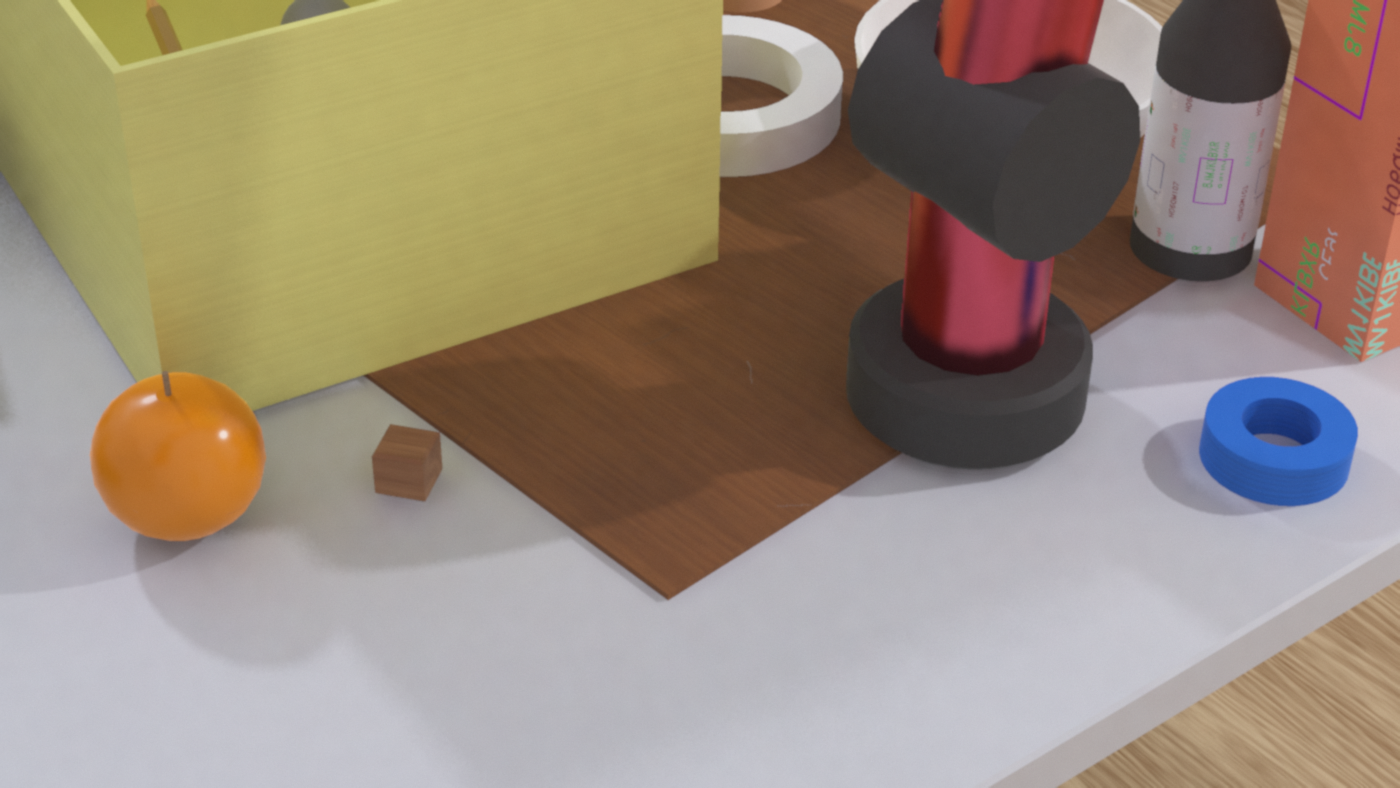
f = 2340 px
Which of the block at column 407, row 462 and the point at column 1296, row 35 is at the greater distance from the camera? point at column 1296, row 35
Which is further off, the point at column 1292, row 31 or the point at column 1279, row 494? point at column 1292, row 31
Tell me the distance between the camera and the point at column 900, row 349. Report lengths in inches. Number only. 37.5
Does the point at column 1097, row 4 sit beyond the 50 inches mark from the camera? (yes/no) No
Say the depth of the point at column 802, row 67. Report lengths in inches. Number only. 45.5
